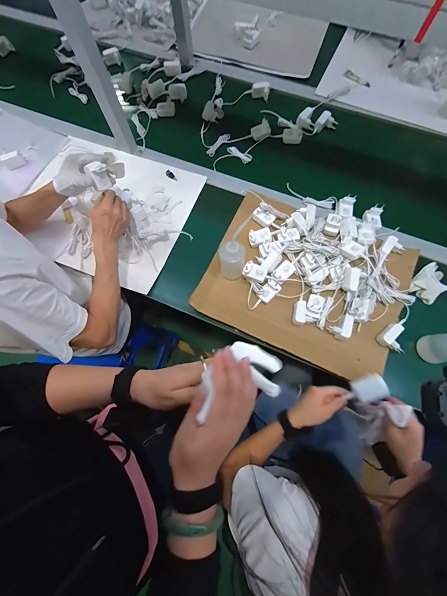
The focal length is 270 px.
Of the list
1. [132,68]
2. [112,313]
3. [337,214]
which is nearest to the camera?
[112,313]

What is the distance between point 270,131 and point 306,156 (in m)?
0.142

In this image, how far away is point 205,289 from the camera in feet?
2.327

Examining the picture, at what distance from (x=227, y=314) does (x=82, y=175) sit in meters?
0.475

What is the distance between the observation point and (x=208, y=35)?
3.317 ft

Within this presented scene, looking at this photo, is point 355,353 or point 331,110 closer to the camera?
point 355,353

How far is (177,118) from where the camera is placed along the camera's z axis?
910 millimetres

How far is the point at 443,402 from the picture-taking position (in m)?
0.276

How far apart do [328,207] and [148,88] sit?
0.737 meters

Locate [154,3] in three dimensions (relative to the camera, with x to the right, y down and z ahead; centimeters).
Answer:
(-25.4, -107.9, 98.2)

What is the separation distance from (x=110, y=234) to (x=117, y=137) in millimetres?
458

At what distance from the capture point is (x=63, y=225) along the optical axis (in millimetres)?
781

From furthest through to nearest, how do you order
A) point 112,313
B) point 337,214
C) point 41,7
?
point 41,7 > point 337,214 > point 112,313

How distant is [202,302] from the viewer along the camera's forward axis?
69.5cm

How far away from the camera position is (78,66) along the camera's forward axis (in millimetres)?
982

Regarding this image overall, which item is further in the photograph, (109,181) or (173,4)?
(173,4)

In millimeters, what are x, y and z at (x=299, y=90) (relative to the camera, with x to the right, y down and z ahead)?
(260, -708, 915)

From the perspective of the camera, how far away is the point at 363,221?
72.7 cm

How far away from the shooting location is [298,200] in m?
0.781

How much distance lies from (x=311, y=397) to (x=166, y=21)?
1.372m

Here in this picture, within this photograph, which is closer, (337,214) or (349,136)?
(337,214)

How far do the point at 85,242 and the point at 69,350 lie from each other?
36.7cm

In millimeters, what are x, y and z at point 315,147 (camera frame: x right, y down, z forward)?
(309, -504, 901)
